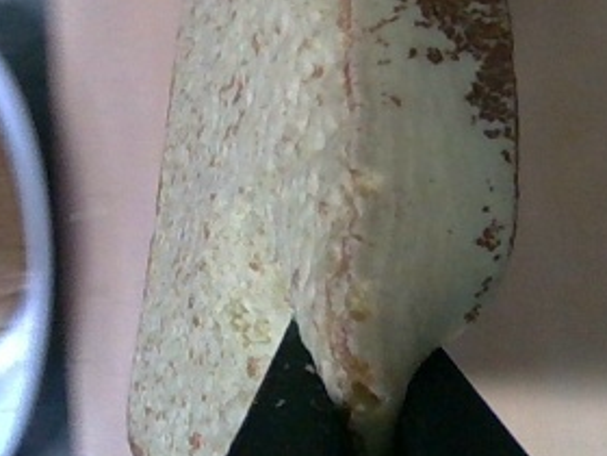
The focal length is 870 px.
Figure out the depth difference between pixel (558,381) and the closer pixel (285,376)
Give it in m.
=> approximately 0.098 metres
Estimate how far from the lens the slice at (321,159) is. Give it in m.
=> approximately 0.085 metres
How far does pixel (27,237) lie from the point of view of this shot (m)?
=> approximately 0.300 metres
Pixel (397,263) is it farther from camera than pixel (89,389)? Reply YES or NO.
=> NO
